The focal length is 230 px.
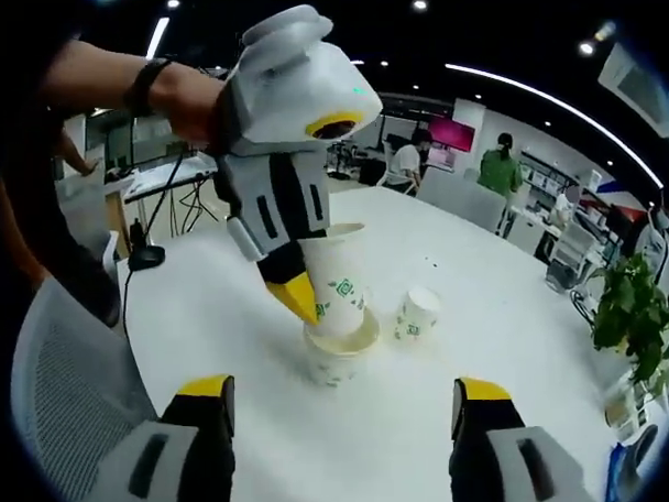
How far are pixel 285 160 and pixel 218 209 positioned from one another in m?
2.784

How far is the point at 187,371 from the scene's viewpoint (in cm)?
21.8

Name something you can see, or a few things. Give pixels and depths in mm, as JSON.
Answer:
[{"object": "paper cup", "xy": [338, 285], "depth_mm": 171}, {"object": "desk", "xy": [517, 349], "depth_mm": 309}]

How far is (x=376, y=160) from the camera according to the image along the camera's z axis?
4.007 metres

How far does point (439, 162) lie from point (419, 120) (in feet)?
8.707

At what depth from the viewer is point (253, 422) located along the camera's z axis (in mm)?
186

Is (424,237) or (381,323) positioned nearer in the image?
(381,323)

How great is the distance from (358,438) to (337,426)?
0.027 metres

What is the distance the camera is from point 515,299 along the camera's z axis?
17.91 inches

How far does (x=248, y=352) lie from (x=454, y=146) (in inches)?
117.82

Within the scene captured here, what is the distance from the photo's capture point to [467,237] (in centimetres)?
77.3

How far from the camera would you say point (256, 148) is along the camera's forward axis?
115 millimetres

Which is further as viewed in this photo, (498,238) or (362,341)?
(498,238)

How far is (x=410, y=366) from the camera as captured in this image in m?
0.280

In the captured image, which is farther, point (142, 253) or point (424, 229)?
point (424, 229)

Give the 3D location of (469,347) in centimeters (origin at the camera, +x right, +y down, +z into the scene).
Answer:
(22.6, 15.8, 31.5)

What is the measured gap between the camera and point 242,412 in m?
0.193

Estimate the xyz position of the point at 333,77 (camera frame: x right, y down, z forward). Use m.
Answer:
(-0.001, -0.081, 0.085)
